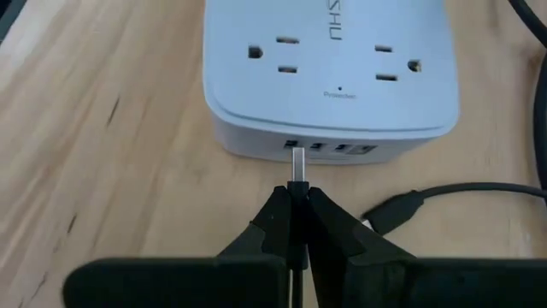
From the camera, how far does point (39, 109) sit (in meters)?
0.128

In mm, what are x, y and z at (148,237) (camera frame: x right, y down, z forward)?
(-52, 35, 117)

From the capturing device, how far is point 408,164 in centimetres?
13.9

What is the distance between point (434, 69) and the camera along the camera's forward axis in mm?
99

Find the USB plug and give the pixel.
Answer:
(298, 165)

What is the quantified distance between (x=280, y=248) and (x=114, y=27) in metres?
0.146

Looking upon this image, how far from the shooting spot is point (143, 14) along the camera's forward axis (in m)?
0.148

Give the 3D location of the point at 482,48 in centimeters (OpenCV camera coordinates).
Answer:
(12.7, -6.3, 16.6)

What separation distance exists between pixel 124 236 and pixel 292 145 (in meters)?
0.080

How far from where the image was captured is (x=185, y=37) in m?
0.147

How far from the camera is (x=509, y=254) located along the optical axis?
13.1 centimetres

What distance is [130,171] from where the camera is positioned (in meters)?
0.124

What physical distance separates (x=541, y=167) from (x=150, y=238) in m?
0.193

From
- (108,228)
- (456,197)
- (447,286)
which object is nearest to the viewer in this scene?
(447,286)

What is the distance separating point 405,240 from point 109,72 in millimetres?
163

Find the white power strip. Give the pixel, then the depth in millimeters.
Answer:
(329,72), 94 millimeters

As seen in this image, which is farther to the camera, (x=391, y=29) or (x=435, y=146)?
(x=435, y=146)

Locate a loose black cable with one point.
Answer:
(454, 188)

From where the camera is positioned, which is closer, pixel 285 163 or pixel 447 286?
pixel 447 286

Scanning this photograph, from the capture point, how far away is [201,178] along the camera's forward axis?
126mm
